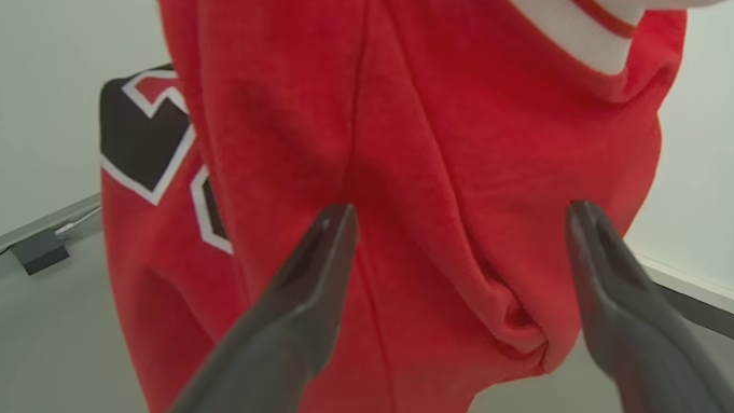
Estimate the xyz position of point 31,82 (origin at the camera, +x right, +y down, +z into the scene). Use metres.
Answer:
(-0.452, -0.170, 0.800)

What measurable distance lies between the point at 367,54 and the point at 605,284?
0.070m

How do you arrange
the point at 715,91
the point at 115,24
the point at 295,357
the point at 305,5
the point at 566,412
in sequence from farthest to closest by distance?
the point at 115,24, the point at 566,412, the point at 715,91, the point at 305,5, the point at 295,357

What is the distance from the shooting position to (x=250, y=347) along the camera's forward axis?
0.263 ft

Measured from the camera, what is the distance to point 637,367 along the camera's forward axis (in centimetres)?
6.7

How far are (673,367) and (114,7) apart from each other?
0.905 m

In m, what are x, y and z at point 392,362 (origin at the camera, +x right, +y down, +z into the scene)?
(0.008, 0.046, 0.154)

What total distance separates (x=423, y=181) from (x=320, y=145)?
0.024 metres

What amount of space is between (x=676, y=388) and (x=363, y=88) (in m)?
0.086

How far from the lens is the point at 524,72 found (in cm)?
11.5

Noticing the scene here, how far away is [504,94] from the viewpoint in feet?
0.392

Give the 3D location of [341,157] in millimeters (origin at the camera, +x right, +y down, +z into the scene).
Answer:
(-5, -11, 120)

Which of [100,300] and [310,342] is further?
[100,300]

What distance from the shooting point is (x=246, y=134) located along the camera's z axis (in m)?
0.114

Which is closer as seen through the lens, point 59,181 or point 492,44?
point 492,44

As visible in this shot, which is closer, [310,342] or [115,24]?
[310,342]

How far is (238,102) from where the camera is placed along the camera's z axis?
4.36 inches

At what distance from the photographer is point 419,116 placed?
0.117 meters

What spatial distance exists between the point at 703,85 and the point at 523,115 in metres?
0.501

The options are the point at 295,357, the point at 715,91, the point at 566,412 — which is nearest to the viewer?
the point at 295,357

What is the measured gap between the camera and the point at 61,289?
0.870m

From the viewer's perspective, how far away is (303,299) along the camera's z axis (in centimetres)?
8.9

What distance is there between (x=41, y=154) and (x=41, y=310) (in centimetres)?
22.5
